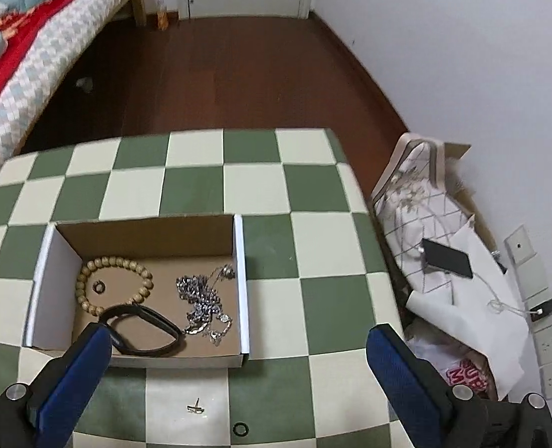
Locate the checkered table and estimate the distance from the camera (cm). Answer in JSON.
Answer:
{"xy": [191, 169], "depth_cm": 37.5}

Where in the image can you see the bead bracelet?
[113, 281]

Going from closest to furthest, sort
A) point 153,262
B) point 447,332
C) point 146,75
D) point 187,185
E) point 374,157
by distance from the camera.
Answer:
point 153,262 < point 187,185 < point 447,332 < point 374,157 < point 146,75

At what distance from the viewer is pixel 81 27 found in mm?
722

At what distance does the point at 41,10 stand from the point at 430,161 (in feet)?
5.19

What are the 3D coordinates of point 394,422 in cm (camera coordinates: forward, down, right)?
(23.6, 18.7, 12.1)

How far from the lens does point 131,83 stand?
1.22 m

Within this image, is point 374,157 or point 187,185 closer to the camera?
point 187,185

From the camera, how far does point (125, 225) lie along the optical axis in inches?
9.86

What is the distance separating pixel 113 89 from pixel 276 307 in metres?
1.37

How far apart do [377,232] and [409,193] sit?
0.14m

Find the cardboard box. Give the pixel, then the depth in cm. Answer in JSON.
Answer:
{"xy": [146, 238], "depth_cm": 27.0}

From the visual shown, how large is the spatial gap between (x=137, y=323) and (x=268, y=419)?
152 millimetres

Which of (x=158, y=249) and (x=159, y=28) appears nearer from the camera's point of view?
(x=158, y=249)

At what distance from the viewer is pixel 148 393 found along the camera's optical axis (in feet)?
0.74

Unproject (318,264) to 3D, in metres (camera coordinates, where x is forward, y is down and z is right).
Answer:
(0.322, 0.042, 0.045)

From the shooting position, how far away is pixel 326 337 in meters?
0.28

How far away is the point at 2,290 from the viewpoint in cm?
24.8

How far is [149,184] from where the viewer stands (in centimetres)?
35.5

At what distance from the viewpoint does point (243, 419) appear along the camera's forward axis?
22.7 centimetres
